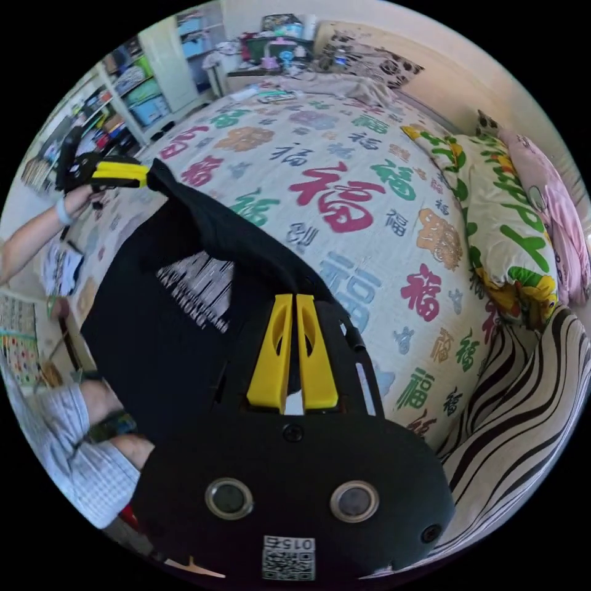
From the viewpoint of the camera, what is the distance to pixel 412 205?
1.206ft

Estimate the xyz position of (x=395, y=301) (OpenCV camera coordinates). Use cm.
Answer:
(21.5, 0.3, 33.0)

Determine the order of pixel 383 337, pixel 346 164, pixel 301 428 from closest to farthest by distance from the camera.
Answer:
pixel 301 428 → pixel 383 337 → pixel 346 164

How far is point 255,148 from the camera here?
389 millimetres

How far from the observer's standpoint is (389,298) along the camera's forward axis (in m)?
0.33

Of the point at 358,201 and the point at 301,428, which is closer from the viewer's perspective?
the point at 301,428

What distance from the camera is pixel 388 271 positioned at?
0.34 m

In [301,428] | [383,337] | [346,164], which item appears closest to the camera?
[301,428]

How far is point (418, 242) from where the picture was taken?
0.35 m

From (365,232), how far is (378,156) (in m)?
0.32

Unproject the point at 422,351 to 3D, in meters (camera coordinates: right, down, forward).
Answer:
(0.290, 0.115, 0.318)

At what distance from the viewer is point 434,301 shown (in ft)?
1.09

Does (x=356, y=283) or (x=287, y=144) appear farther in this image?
(x=287, y=144)

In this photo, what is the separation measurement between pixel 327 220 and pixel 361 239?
0.09m

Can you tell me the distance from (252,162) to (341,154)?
26.0 centimetres

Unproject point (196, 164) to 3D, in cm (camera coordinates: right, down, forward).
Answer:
(-29.7, -41.3, 38.3)

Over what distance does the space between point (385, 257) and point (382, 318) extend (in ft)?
0.44

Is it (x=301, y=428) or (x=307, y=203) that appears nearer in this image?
(x=301, y=428)

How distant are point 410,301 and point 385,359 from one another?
0.448ft

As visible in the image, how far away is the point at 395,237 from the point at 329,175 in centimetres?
22.6

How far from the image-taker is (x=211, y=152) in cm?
39.0

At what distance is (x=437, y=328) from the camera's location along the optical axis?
12.79 inches

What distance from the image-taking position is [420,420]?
0.30 metres
